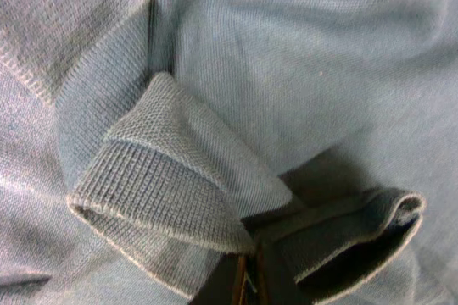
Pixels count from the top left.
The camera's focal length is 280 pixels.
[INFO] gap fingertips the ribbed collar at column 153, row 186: 1.6 inches
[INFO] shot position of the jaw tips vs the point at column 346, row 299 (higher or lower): higher
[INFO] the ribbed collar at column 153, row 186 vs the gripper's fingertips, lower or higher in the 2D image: higher
